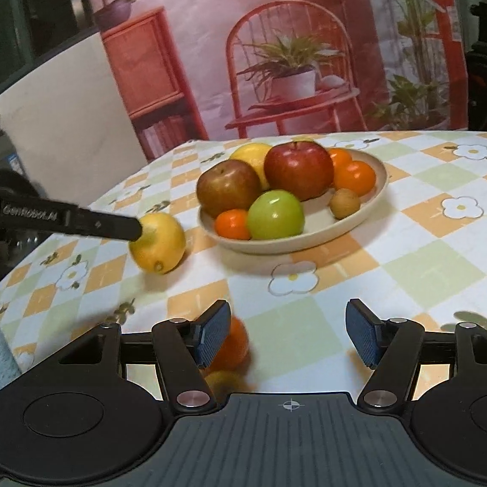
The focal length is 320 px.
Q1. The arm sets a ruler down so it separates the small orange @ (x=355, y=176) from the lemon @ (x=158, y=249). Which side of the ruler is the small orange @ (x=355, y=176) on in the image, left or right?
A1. right

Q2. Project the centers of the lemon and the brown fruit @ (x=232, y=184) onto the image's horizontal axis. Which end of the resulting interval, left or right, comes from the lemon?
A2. left

